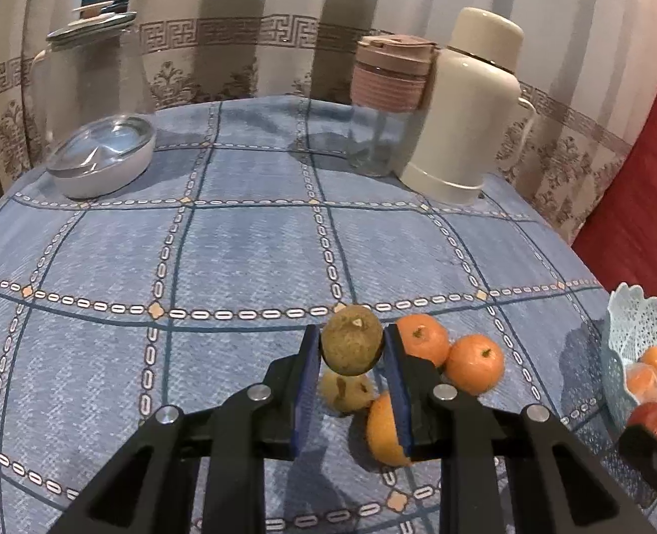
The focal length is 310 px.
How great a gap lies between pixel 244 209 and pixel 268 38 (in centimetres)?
27.4

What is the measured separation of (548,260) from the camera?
0.985 ft

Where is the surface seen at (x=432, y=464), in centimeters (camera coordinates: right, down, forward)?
(5.6, 11.2, 14.0)

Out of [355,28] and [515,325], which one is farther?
[355,28]

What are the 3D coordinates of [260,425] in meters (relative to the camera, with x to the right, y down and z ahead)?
(-0.018, 0.041, 0.072)

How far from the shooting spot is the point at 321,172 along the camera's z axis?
13.84 inches

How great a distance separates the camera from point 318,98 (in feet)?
1.568

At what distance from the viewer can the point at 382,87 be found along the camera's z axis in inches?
11.22

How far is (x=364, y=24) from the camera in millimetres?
390

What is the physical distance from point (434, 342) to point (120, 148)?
1.200 ft

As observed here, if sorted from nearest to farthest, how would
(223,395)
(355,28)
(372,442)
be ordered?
(372,442), (223,395), (355,28)

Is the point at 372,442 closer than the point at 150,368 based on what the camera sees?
Yes

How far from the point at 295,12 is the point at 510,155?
501 millimetres

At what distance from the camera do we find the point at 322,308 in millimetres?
210

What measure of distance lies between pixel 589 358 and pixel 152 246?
0.400 metres

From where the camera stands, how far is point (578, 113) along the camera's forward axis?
49.5 centimetres

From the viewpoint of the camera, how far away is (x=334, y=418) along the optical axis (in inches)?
6.17

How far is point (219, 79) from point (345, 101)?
0.736 feet

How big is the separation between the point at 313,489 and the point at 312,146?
393 millimetres

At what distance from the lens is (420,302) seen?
0.227m

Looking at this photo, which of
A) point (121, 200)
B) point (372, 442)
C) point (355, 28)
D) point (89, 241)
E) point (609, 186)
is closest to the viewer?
point (372, 442)

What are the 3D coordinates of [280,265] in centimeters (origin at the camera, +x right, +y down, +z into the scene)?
(-3.6, -0.1, 23.0)

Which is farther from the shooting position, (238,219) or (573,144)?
(573,144)
